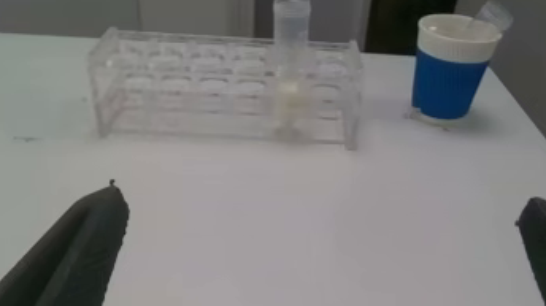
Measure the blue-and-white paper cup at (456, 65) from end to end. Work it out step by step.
Real span ≈ 10.0 cm
Edges: (451, 119), (461, 17)
Span in the image = √((461 - 451)² + (119 - 17)²) = 102 px
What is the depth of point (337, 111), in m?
0.479
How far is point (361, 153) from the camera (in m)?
0.475
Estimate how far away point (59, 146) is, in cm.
45.7
